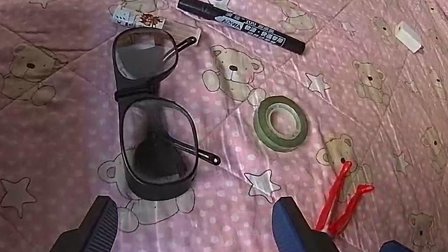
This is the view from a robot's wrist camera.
How wide is the green tape roll, so I know how far to open the claw, in cm? Just the number.

5

